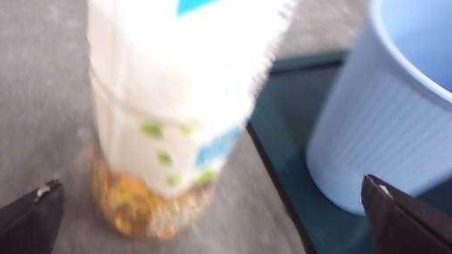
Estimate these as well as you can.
> Which side of centre, left or right, is the only one the blue cup at (x=405, y=118) is absent from?
left
> Gripper's leading side when heading for the blue cup at (x=405, y=118), camera view: right or left?
right
